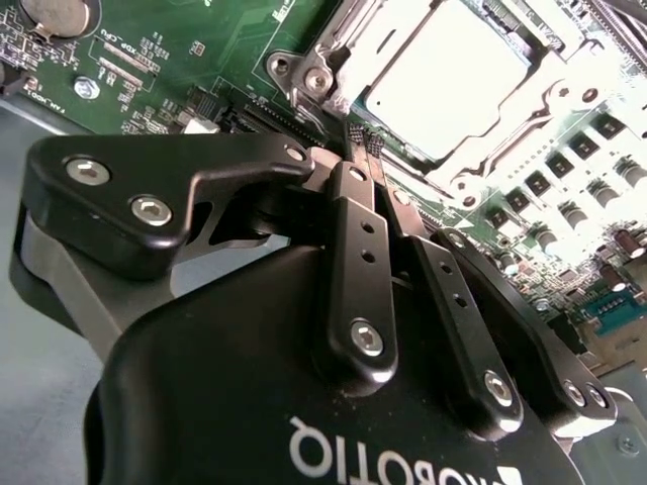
The distance from the camera to the surface at (100, 258) is 7.3 centimetres.
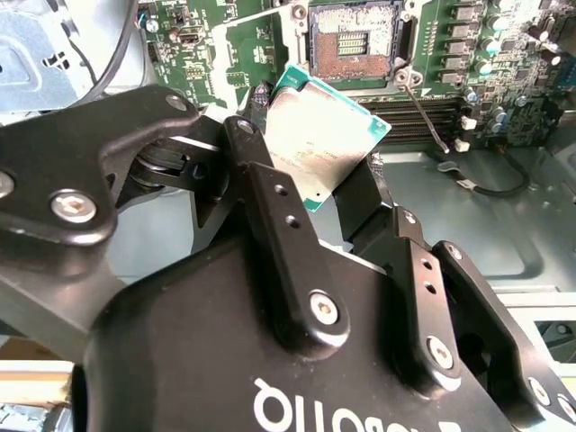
The distance from the camera to the surface at (202, 261) is 7.2 centimetres.
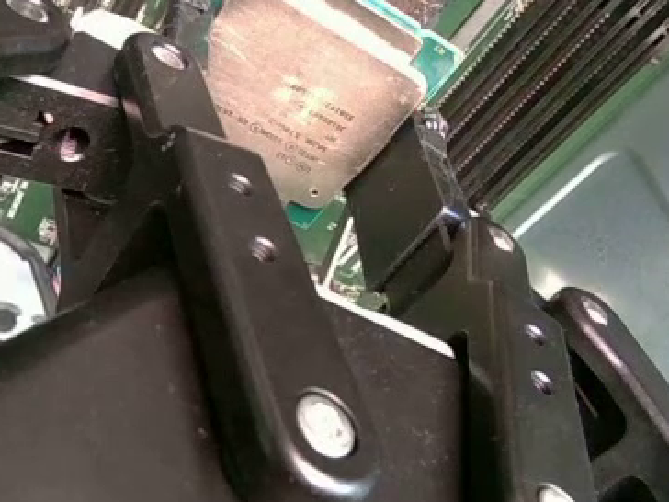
The distance from the camera to the surface at (396, 269) is 14.0 centimetres.
